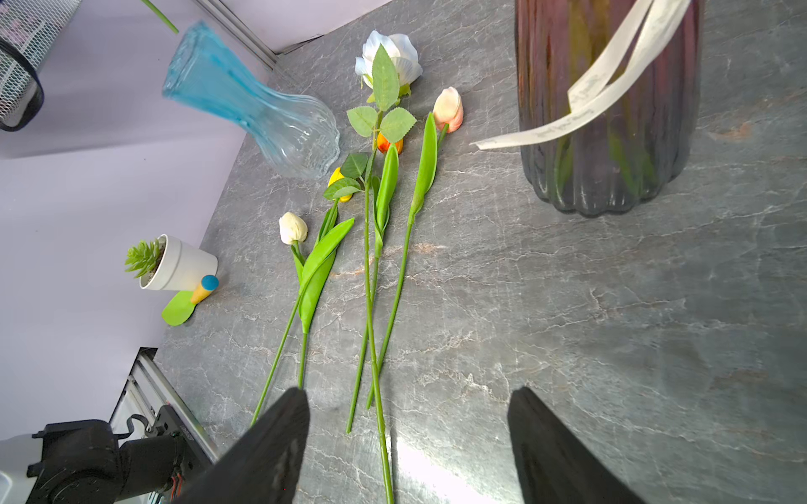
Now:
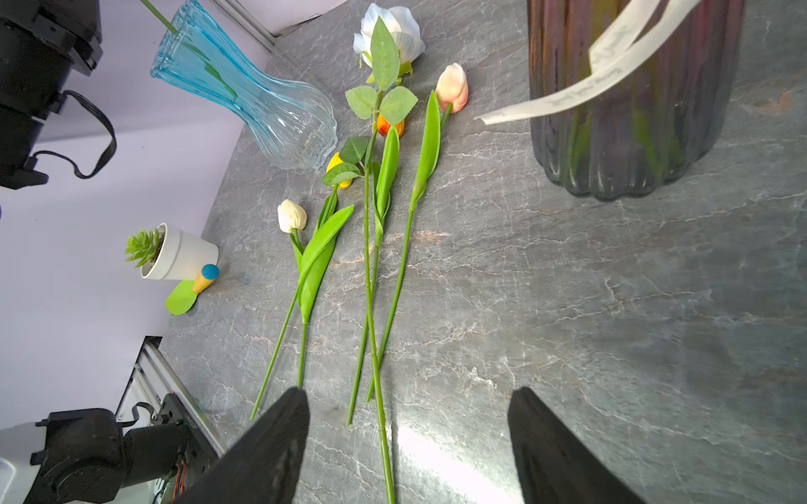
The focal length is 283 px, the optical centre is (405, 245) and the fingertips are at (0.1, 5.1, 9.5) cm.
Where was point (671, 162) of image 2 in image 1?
[646, 183]
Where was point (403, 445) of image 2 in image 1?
[402, 451]
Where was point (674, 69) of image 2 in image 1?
[642, 103]
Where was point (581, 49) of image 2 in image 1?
[562, 88]
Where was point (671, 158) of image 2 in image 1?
[646, 180]
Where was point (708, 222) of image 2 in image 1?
[681, 237]
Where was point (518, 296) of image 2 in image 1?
[510, 305]
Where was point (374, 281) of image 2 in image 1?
[373, 291]
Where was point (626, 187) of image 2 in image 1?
[607, 205]
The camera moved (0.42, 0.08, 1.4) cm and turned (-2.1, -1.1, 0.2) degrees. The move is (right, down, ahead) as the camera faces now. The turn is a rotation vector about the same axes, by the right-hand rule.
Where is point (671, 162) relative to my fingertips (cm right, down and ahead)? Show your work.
In image 1: (646, 183)
Lens distortion: small, but non-square pixels can throw off triangulation
Depth ≈ 16.4 cm
Right of the camera ≈ 15.5 cm
Down from the camera ≈ -4.5 cm
From the fingertips = (right, down, depth) − fingertips = (15.5, -4.5, 16.4) − (0.1, 5.1, 9.5) = (15.4, -9.6, 6.9) cm
Would closing now pinch that exact spot? no
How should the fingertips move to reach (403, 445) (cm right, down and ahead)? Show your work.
In image 1: (402, 451)
Lens distortion: small
Without the rotation = (402, 451) rotated by (2.1, 1.1, -0.2) degrees = (408, 436)
Disparity in y = 436 − 445 = -9 px, too small to triangulate
Depth ≈ 23.7 cm
Right of the camera ≈ -0.2 cm
Down from the camera ≈ 15.7 cm
From the fingertips = (right, down, depth) − fingertips = (-0.2, 15.7, 23.7) − (0.1, 5.1, 9.5) = (-0.3, 10.6, 14.2) cm
Would closing now pinch that exact spot? no
